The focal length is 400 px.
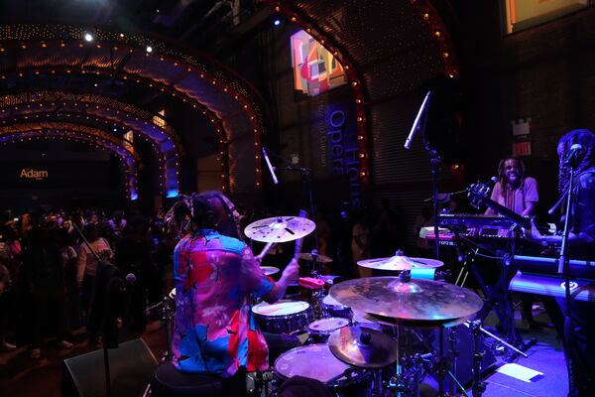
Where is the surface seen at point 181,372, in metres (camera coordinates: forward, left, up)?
(2.35, 0.67, -1.01)

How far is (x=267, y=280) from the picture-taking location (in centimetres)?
254

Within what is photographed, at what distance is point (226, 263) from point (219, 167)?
1431cm

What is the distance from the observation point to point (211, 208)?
2637 millimetres

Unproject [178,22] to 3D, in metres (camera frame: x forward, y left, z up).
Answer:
(15.49, 4.58, 6.75)

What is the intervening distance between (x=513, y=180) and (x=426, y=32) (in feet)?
11.5

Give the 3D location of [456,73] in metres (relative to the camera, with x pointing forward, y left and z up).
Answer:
(6.65, -2.62, 2.05)

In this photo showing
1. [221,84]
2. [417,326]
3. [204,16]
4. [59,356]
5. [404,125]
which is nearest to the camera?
[417,326]

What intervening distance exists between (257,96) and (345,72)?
3575 millimetres

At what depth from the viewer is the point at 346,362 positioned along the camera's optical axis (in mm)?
2496

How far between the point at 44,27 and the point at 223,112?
214 inches

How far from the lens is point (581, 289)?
9.18 ft

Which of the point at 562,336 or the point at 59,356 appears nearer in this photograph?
the point at 562,336

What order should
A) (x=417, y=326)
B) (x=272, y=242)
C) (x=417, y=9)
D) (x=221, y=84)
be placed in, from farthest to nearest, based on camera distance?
(x=221, y=84)
(x=417, y=9)
(x=272, y=242)
(x=417, y=326)

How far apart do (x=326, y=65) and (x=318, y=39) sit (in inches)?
55.0

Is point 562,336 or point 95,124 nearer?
point 562,336

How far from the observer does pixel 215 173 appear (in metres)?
16.6

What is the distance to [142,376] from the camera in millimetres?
3393

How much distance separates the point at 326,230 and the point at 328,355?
15.3ft

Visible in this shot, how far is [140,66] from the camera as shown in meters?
11.3

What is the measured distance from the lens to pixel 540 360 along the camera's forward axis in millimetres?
4020

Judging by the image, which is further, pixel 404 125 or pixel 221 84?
pixel 221 84

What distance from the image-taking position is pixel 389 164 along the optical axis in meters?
8.38
